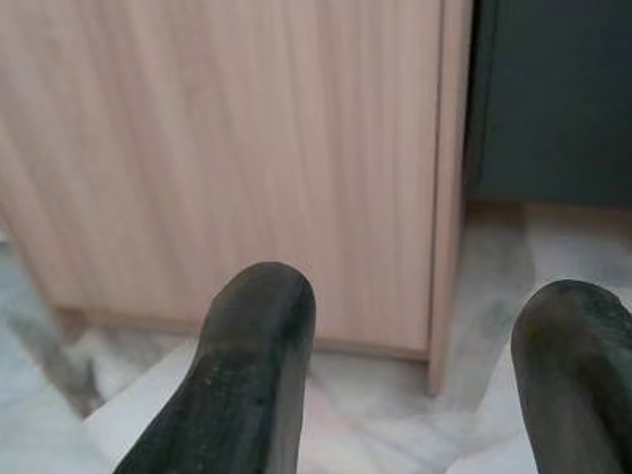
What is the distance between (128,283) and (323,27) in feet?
1.537

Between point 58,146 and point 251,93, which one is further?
point 58,146

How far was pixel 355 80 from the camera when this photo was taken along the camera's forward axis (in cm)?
62.3

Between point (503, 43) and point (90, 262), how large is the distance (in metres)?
0.592

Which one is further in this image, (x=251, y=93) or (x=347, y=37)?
(x=251, y=93)

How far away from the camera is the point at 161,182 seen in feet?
2.518

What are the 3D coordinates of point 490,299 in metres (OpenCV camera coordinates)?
(0.283, 0.101, 1.029)

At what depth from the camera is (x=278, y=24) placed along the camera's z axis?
609 millimetres

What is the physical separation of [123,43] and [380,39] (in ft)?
0.843

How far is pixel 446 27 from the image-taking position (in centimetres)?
57.0

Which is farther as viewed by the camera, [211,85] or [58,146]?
[58,146]

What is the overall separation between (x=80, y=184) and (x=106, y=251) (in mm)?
103

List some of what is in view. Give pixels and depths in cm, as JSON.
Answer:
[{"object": "wooden cabinet", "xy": [203, 94], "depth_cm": 67.7}]

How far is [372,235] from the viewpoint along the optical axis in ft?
2.415

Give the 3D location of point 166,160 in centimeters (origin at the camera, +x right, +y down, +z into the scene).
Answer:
(-16.5, -8.4, 74.5)

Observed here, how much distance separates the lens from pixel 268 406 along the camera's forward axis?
67 millimetres

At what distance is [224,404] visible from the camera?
66 millimetres

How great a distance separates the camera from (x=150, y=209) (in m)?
0.800
